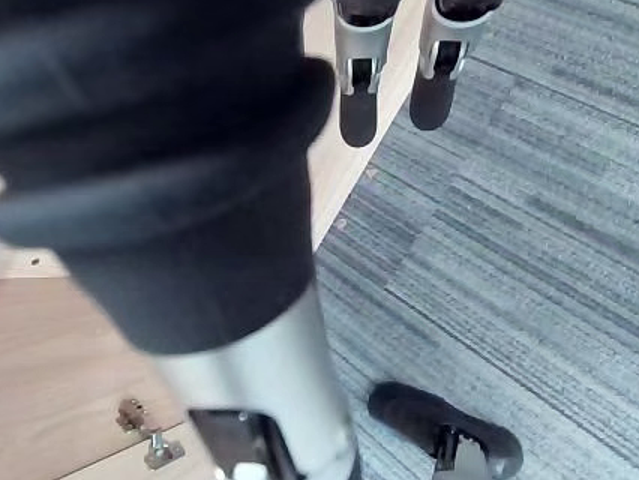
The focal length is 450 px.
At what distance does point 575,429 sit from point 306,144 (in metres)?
0.604

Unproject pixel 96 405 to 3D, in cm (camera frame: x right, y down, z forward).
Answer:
(-27.7, 20.6, 55.2)

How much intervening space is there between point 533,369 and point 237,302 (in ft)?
1.896

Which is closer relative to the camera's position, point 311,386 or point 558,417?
point 311,386

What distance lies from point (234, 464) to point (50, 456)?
51.3 cm

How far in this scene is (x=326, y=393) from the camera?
0.067 meters

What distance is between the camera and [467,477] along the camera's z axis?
1.574ft

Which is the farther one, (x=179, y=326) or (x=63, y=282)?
(x=63, y=282)

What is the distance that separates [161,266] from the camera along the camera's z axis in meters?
0.047

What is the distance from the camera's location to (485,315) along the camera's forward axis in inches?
22.48

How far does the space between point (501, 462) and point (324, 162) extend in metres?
0.429

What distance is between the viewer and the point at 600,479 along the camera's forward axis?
516 millimetres

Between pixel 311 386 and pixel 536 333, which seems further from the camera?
pixel 536 333

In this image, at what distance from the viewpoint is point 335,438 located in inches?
2.79

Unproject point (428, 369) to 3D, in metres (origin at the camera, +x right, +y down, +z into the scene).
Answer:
(0.140, 0.168, 0.597)

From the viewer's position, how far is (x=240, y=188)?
45 millimetres

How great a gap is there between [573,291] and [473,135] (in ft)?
0.728

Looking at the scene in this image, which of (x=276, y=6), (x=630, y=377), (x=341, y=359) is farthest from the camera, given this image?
(x=341, y=359)

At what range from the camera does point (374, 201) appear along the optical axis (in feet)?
2.097

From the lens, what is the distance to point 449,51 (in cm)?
15.4

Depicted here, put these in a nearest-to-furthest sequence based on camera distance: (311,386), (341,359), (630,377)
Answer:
(311,386)
(630,377)
(341,359)

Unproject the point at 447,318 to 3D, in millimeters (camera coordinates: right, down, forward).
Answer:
(164, 101, 590)
